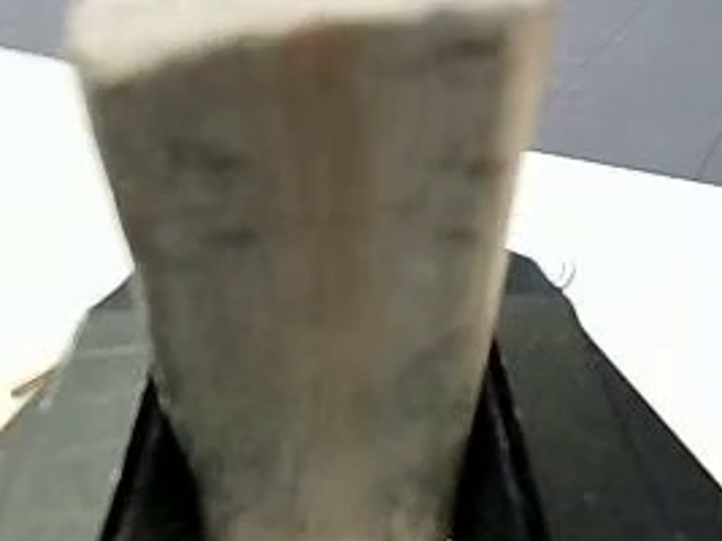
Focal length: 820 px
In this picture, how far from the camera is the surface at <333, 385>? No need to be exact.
0.06 m

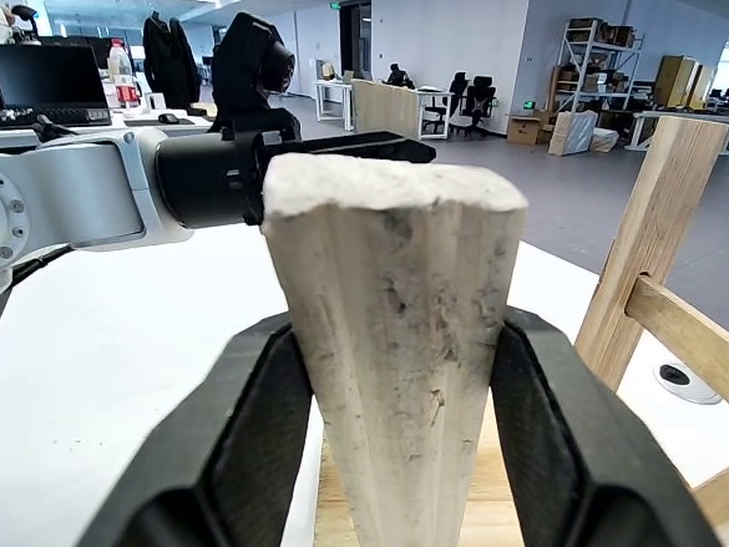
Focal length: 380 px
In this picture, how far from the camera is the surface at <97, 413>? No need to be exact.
0.31 m

